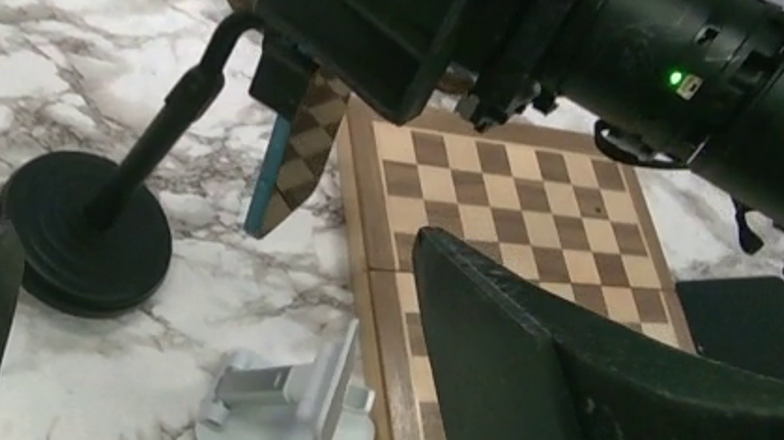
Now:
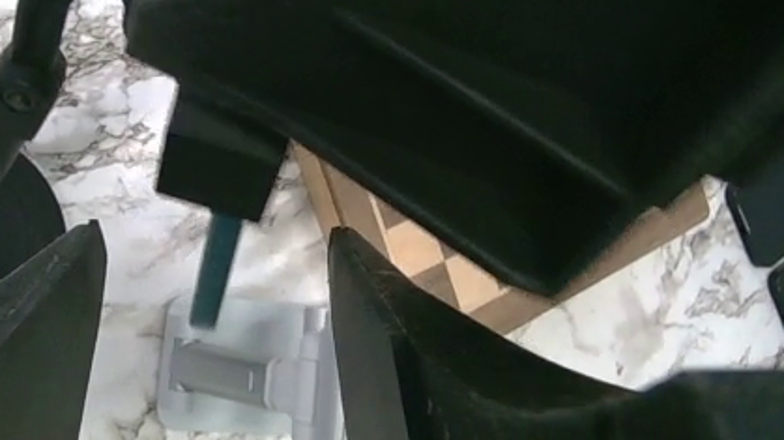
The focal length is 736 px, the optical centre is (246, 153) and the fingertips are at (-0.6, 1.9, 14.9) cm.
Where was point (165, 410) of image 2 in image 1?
[201, 428]
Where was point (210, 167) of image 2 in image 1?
[279, 79]
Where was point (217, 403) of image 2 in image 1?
[246, 437]
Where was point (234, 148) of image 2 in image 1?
[287, 66]
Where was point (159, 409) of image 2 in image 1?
[197, 427]
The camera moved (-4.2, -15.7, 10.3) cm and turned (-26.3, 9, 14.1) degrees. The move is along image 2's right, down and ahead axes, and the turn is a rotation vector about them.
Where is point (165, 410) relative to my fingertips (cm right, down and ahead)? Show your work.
Same point in image 1: (201, 428)
Lens distortion: small
Corrected for the turn = (201, 428) rotated by (26.3, -9, -14.1) degrees = (114, 99)
Shift in y = 99 - 410 = -311 px
Pixels from centre = 99 - 153 = -54 px
Depth = (focal length * move down - pixels from centre * move ahead) / shift = (736 * (-15.7) - (-54) * 10.3) / (-311) = (-11555.2 - (-556.2)) / (-311) = -10999 / (-311) = 35.4 cm
Right of the camera = (x - centre x) * depth / focal length = (165 - 246) * 35.4 / 736 = -3.9 cm
Down from the camera = (y - centre y) * depth / focal length = (410 - 153) * 35.4 / 736 = 12.4 cm
From the fingertips = (right, down, depth) - fingertips = (-3.9, 12.4, 35.4) - (-0.6, 1.9, 14.9) = (-3.3, 10.5, 20.5) cm
Between the fingers? no
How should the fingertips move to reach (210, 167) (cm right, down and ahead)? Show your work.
Same point in image 1: (279, 79)
Lens distortion: small
Corrected for the turn = (279, 79) rotated by (26.3, -9, -14.1) degrees = (88, -298)
Shift in y = -298 - 167 = -465 px
Pixels from centre = -298 - 153 = -451 px
Depth = (focal length * move down - pixels from centre * move ahead) / shift = (736 * (-15.7) - (-451) * 10.3) / (-465) = (-11555.2 - (-4645.3)) / (-465) = -6909.9 / (-465) = 14.9 cm
Right of the camera = (x - centre x) * depth / focal length = (210 - 246) * 14.9 / 736 = -0.7 cm
Down from the camera = (y - centre y) * depth / focal length = (167 - 153) * 14.9 / 736 = 0.3 cm
From the fingertips = (right, down, depth) - fingertips = (-0.7, 0.3, 14.9) - (-0.6, 1.9, 14.9) = (-0.1, -1.6, 0.0) cm
Between the fingers? maybe
